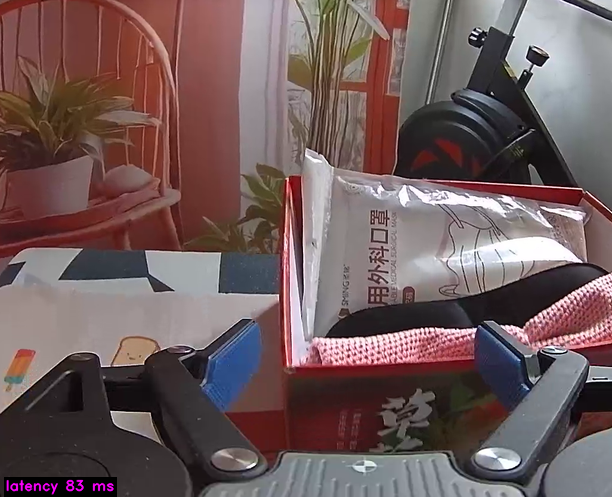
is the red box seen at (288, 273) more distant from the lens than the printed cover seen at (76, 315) No.
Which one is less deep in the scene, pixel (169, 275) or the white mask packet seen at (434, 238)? The white mask packet seen at (434, 238).
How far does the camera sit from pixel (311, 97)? 0.80m.
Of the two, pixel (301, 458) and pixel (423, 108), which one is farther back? Pixel (423, 108).
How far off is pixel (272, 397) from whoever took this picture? 0.34m.
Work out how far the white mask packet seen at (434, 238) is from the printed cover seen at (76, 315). 0.35m.
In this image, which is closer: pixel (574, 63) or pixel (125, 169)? Pixel (125, 169).
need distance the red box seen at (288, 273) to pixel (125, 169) 0.51m.
